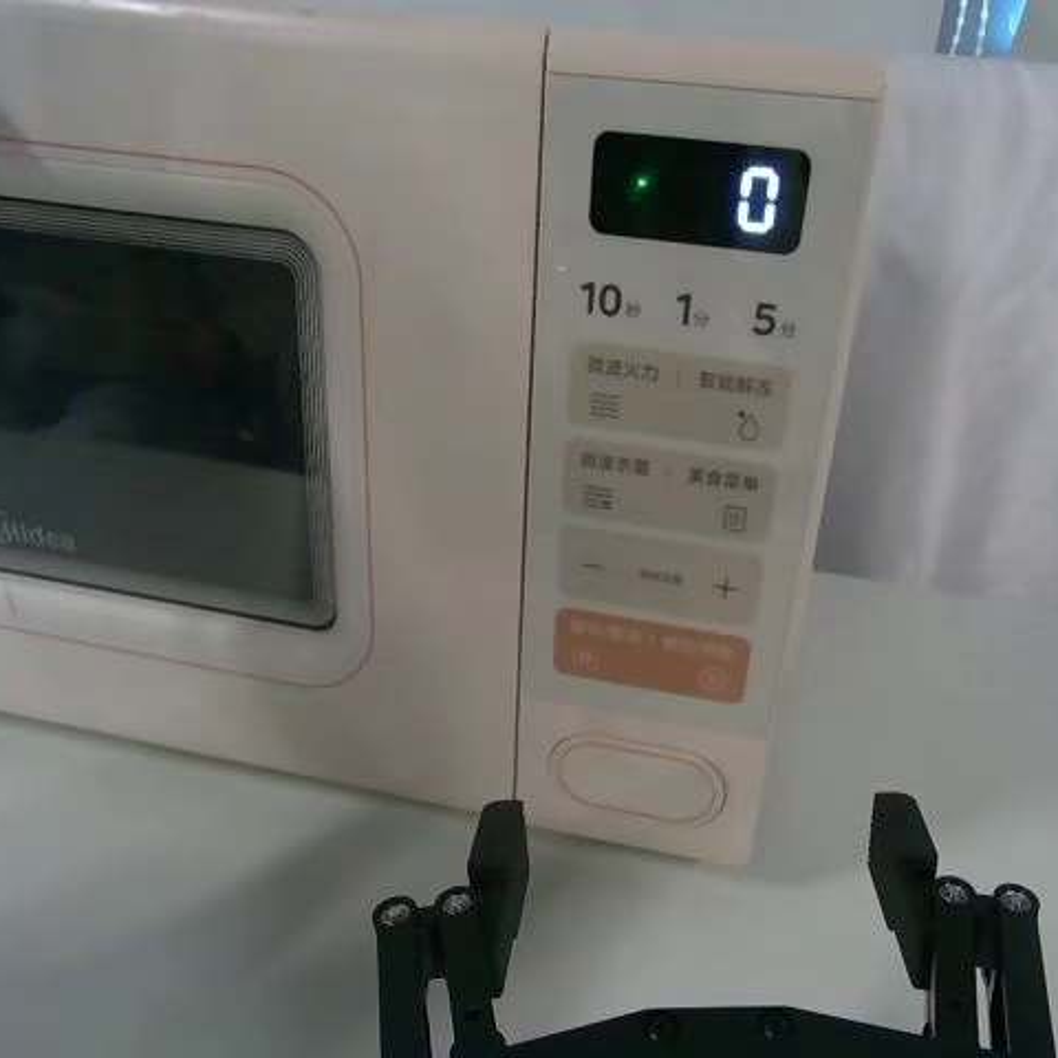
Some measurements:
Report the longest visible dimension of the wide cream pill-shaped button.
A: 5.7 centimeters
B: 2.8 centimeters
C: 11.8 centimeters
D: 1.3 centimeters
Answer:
A
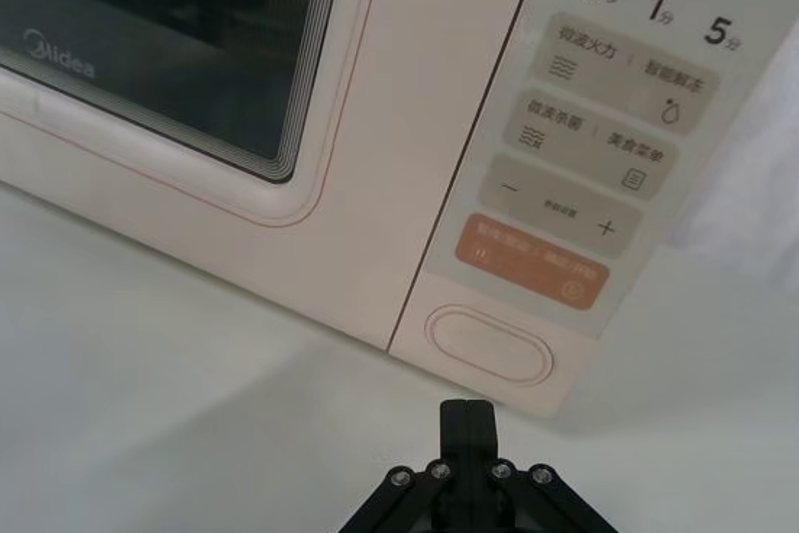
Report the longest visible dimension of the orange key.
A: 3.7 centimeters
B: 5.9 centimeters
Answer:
B
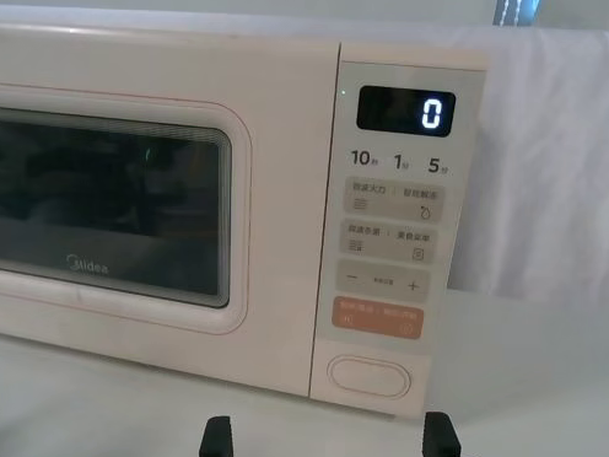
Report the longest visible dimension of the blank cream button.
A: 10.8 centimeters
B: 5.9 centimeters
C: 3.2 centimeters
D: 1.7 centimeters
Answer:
B
